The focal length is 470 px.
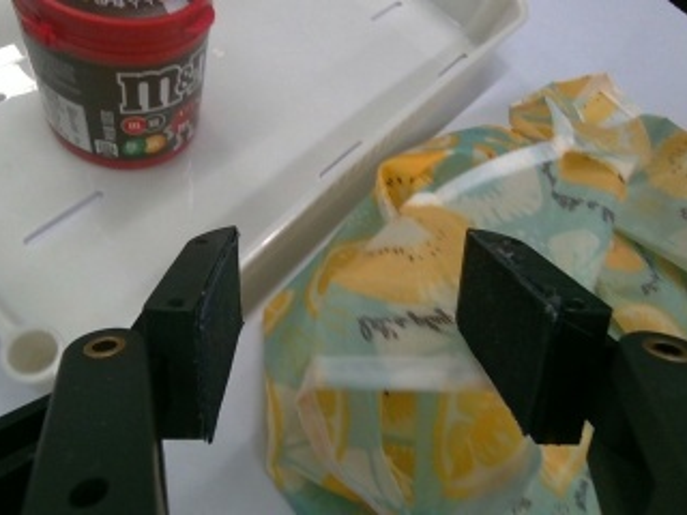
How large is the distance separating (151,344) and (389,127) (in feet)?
0.601

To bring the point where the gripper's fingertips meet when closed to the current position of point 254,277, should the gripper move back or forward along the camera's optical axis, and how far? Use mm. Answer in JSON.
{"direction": "forward", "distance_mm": 81}

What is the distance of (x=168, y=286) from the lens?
7.7 cm

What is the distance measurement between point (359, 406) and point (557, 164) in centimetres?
11.0

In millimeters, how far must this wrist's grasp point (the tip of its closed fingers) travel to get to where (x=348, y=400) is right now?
35

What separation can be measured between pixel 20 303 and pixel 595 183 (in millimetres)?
212

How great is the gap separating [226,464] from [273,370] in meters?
0.037

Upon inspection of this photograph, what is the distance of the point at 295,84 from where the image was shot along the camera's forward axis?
0.248 m

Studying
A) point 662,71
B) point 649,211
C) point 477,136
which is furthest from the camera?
point 662,71

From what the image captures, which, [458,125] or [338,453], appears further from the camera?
[458,125]

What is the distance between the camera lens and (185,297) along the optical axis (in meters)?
0.074

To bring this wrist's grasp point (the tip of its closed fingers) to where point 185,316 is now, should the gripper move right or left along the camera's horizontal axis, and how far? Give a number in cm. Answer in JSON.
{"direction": "left", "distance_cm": 2.5}

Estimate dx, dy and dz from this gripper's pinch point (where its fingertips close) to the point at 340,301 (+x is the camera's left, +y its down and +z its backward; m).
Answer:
(0.002, 0.009, -0.007)

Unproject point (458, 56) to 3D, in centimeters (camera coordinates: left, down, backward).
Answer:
(-7.2, -12.7, -30.0)

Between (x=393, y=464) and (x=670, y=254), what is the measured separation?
0.654 ft

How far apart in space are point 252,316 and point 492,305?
120 mm

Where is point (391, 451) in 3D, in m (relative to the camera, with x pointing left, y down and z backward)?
(-0.012, 0.050, -0.121)

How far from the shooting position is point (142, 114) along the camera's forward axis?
16.9 cm

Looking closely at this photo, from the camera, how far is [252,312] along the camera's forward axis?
18.8 cm

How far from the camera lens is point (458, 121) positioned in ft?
0.914

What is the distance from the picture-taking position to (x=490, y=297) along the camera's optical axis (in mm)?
89

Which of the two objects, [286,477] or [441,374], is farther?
[286,477]

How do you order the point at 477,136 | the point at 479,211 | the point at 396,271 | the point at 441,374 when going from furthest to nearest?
the point at 477,136 > the point at 479,211 > the point at 396,271 > the point at 441,374

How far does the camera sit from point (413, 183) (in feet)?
0.518

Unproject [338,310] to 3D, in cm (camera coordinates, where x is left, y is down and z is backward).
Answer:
(0.2, 1.3, -11.8)

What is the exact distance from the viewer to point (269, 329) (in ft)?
0.595

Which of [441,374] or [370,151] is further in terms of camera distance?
[370,151]
